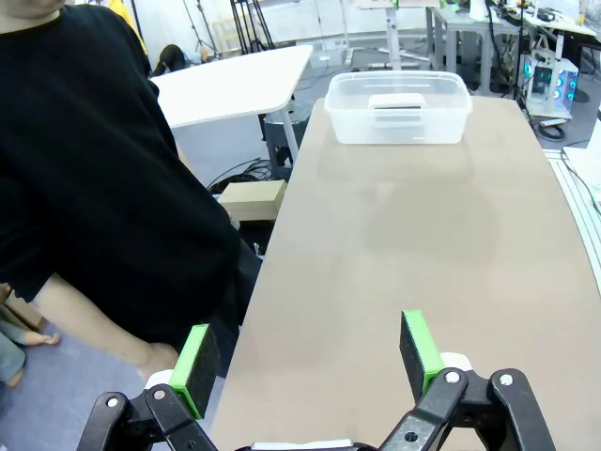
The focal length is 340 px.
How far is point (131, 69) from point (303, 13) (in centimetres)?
354.4

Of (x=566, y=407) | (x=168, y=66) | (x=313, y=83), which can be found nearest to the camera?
(x=566, y=407)

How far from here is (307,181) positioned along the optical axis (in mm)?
717

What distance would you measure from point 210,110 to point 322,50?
9.458 feet

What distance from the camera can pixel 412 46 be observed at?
335.3 centimetres

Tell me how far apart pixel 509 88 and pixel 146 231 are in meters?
2.64

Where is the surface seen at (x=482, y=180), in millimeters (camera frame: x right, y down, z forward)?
(364, -103, 626)

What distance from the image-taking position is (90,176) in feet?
1.32

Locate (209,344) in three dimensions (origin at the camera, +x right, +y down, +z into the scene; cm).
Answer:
(-3.9, 4.7, 13.4)

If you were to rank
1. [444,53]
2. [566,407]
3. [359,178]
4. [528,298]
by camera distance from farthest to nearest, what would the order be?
[444,53], [359,178], [528,298], [566,407]

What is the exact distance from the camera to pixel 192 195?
587mm

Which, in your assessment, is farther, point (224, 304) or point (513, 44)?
point (513, 44)

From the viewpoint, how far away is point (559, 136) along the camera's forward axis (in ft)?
6.26

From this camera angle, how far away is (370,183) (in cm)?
67.7

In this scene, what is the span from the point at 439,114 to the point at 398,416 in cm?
57.2

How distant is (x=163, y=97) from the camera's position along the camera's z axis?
4.162 feet

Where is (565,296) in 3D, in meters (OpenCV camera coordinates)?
(0.422, 0.105, 0.428)

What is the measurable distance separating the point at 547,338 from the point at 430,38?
307.4 cm

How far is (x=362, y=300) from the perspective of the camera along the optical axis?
0.51m

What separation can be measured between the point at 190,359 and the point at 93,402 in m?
1.80

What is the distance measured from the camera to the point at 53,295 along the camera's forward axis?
0.41 meters

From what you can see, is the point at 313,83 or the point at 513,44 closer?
the point at 513,44

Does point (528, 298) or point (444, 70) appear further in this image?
point (444, 70)
